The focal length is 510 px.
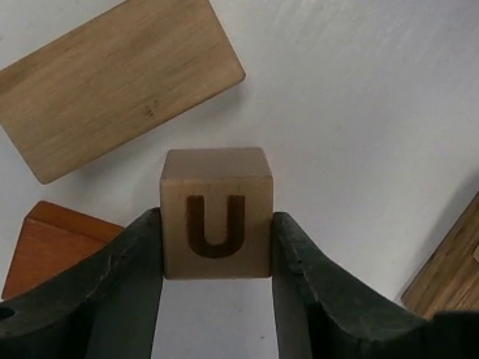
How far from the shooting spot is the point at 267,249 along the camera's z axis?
0.451 feet

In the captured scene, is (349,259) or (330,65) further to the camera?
(349,259)

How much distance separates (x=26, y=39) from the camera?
0.146 m

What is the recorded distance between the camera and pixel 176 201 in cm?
13.1

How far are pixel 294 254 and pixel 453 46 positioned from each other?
8.9cm

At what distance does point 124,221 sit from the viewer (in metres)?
0.166

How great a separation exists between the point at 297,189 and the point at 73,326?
0.105 meters

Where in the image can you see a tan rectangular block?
(111, 73)

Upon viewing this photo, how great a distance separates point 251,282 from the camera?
0.175 m

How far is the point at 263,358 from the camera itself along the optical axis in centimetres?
18.6

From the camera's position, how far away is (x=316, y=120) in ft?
0.518

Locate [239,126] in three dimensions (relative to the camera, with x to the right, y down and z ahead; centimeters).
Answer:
(0.0, -1.6, 15.7)

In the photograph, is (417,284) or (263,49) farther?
(417,284)

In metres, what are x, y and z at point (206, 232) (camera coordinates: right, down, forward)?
(-0.009, 0.014, 0.135)

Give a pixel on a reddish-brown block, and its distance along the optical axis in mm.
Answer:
(49, 246), 152 mm

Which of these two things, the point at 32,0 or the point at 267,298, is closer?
the point at 32,0

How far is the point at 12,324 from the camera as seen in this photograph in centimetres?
6.7

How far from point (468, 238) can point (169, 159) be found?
0.318 ft

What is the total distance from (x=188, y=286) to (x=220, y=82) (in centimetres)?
7.9
